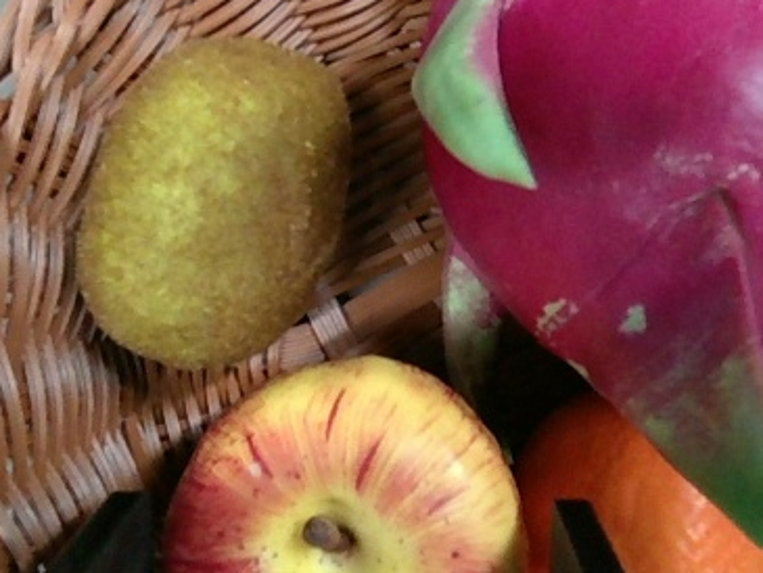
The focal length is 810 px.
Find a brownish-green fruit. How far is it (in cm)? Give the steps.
Location: (214, 201)
Edge pixels: (169, 367), (263, 40)
Size in pixels = √((263 - 169)² + (367 - 40)²) = 340 px
Physical size ≈ 6.7 cm
Depth = focal length · physical size / size in pixels = 810 · 6.7 / 340 = 16.0 cm
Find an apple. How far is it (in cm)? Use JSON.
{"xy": [345, 546], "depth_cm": 15.0}
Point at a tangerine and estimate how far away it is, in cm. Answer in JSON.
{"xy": [667, 523], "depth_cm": 15.4}
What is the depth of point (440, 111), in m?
0.134
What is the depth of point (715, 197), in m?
0.126
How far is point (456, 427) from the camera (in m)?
0.150
